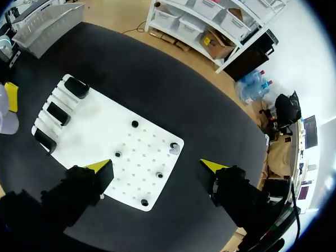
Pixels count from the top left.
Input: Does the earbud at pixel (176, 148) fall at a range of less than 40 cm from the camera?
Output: yes
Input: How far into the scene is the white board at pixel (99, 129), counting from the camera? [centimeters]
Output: Around 18.2 cm.
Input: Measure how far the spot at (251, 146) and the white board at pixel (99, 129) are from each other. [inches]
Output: Close to 16.2 in.
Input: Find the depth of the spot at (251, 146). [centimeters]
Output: The depth is 31.0 cm.
